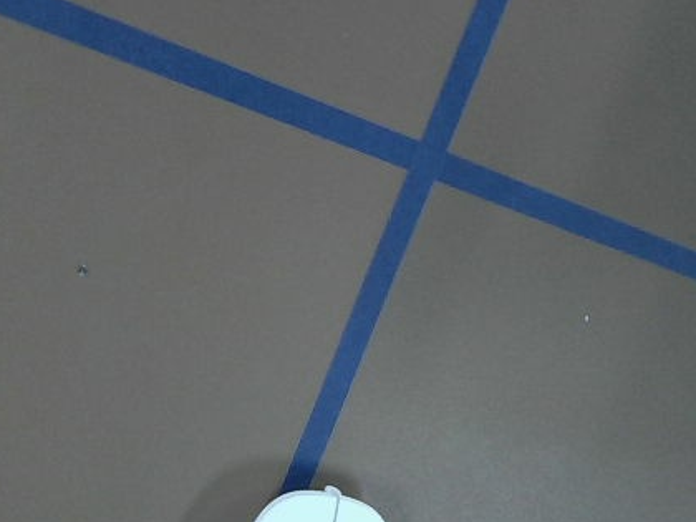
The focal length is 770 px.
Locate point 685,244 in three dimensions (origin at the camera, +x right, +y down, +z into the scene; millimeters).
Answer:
(128, -6, 291)

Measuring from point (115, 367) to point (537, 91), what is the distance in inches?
6.47

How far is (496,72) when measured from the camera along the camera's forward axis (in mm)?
250

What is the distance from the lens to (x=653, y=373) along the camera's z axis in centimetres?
30.4

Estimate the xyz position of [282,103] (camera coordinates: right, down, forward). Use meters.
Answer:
(-0.020, -0.048, 0.234)

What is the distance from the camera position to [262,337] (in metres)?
0.25

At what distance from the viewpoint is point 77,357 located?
239 millimetres

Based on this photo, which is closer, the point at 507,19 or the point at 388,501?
the point at 507,19

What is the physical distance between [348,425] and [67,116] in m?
0.14

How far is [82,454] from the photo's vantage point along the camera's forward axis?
9.81 inches

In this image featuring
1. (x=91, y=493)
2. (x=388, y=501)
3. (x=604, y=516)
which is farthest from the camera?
(x=604, y=516)

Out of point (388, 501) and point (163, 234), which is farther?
point (388, 501)

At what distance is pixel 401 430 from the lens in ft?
0.92

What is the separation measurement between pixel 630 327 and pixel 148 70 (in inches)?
7.81

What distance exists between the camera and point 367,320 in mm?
263

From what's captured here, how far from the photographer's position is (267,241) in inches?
9.67

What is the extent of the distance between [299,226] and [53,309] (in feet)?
0.26

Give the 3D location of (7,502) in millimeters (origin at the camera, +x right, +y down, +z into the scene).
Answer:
(-109, 77, 247)

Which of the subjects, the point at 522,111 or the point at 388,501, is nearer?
the point at 522,111

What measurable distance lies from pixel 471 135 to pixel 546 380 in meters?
0.10

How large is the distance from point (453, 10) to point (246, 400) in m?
0.14

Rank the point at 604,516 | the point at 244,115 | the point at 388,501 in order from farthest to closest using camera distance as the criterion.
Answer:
the point at 604,516, the point at 388,501, the point at 244,115

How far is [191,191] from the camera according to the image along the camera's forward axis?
9.23 inches
